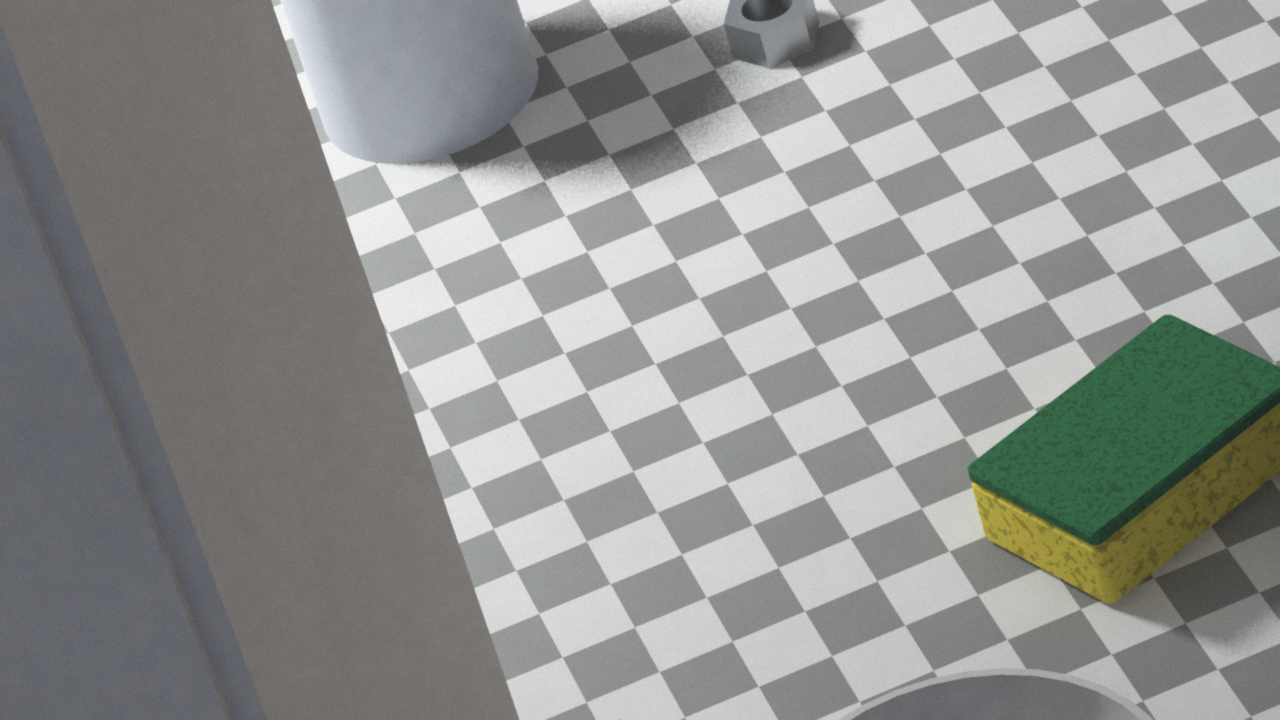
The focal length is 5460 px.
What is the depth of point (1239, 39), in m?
2.053
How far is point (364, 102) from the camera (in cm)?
210.8
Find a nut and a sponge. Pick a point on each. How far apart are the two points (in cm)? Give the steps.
Nut: pixel (770, 30), depth ~ 210.3 cm
Sponge: pixel (1133, 459), depth ~ 182.4 cm
Difference across the image ~ 19.7 cm
Depth difference = 210.3 - 182.4 = 27.9 cm
Total distance = sqrt(difference across the image**2 + depth difference**2) = sqrt(19.7**2 + 27.9**2) = 34.2 cm
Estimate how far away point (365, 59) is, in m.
2.093
